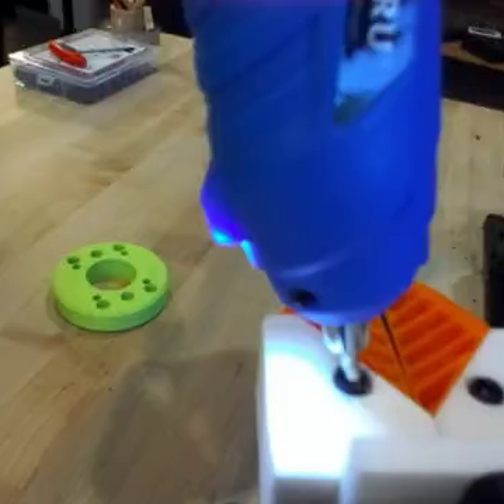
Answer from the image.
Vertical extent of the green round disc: 0.020 metres
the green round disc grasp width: 0.083 metres
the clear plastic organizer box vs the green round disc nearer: The green round disc
